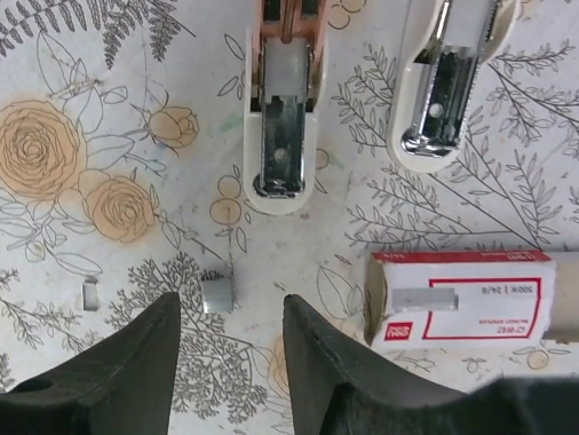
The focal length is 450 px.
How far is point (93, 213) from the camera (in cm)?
18.4
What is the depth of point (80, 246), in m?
0.187
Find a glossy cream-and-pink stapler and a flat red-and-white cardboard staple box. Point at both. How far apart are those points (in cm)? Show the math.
Glossy cream-and-pink stapler: at (280, 108), depth ≈ 15.6 cm
Flat red-and-white cardboard staple box: at (464, 298), depth ≈ 16.9 cm
Gap in the image plane ≈ 9.8 cm
Depth gap = 16.9 − 15.6 = 1.3 cm
Total distance = √(gap in the image plane² + depth gap²) = √(9.8² + 1.3²) = 9.9 cm
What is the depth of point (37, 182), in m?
0.181
